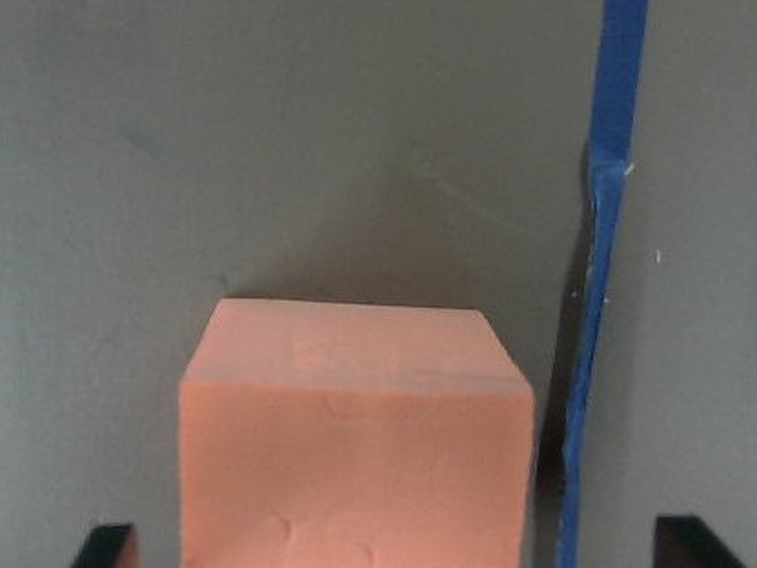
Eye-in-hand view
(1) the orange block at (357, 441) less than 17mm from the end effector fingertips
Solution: no
